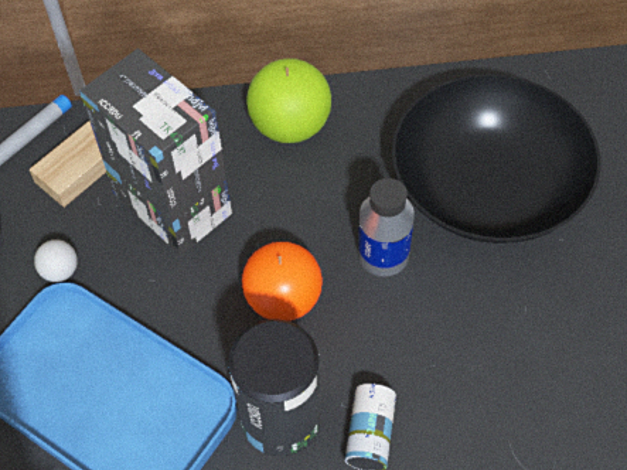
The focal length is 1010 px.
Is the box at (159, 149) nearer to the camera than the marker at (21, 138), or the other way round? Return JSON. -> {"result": "box"}
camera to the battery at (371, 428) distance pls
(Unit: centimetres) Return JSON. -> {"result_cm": 79.8}
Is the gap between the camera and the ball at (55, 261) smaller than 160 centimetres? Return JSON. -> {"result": true}
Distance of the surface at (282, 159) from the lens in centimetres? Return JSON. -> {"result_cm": 97.5}
